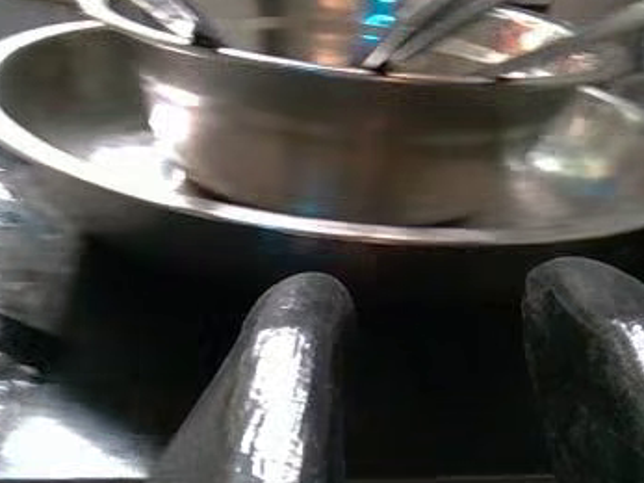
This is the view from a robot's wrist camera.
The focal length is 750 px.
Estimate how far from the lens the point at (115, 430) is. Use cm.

roughly 13.3 cm

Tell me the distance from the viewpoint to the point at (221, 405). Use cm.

roughly 6.7 cm

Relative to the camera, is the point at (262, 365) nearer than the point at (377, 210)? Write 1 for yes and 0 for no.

1

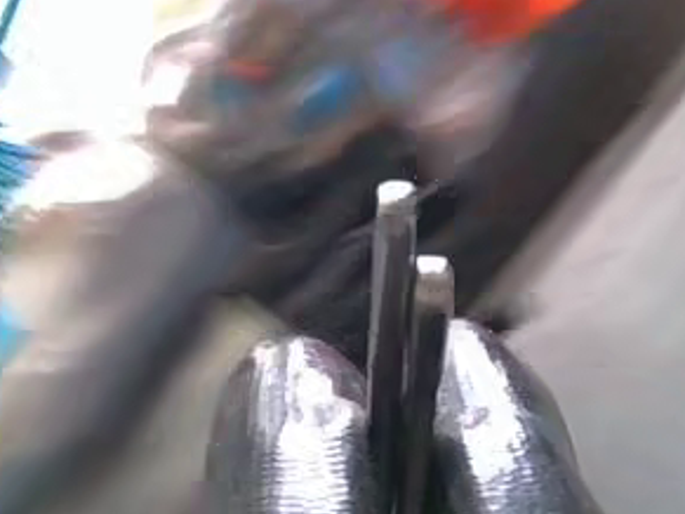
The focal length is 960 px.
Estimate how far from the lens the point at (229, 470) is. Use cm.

roughly 7.3 cm

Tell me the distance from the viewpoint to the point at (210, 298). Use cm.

roughly 46.6 cm

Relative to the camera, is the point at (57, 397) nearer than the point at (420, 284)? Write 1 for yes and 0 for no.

0

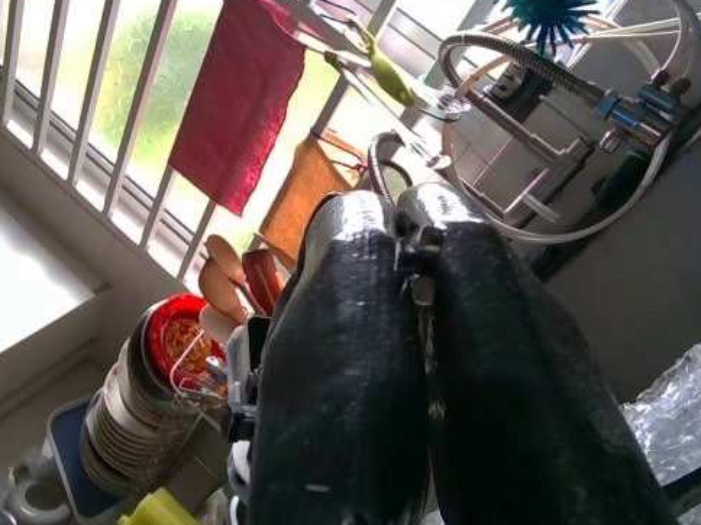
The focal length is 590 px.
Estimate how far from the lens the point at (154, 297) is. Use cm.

roughly 110.3 cm

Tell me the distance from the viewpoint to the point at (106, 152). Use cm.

roughly 108.0 cm

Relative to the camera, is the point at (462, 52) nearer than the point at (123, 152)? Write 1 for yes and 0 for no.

1

